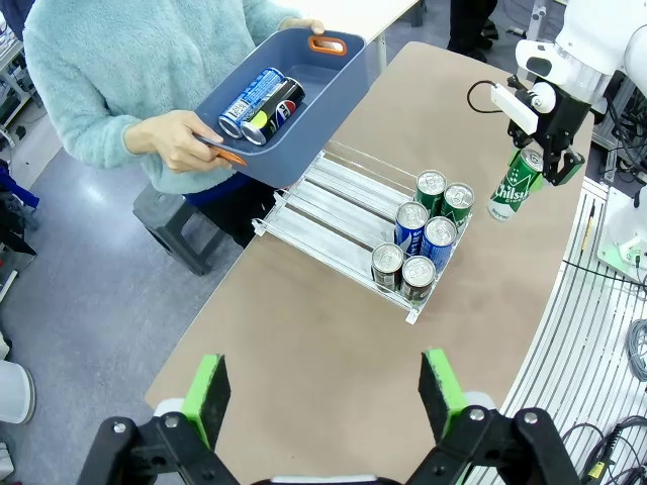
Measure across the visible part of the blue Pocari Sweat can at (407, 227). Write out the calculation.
True span ≈ 4.6 cm
Edges: (395, 224), (423, 231)
Apparent span = √((423 - 395)² + (231 - 224)²) = 29 px
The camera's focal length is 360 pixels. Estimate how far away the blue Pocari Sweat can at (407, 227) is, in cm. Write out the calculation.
Distance = focal length × true span / apparent span = 360 × 4.6 / 29 = 57.1 cm
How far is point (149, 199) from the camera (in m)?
1.495
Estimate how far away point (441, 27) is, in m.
2.323
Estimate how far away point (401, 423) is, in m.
0.572
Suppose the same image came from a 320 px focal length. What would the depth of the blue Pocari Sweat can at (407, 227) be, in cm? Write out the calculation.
Distance = focal length × true span / apparent span = 320 × 4.6 / 29 = 50.8 cm
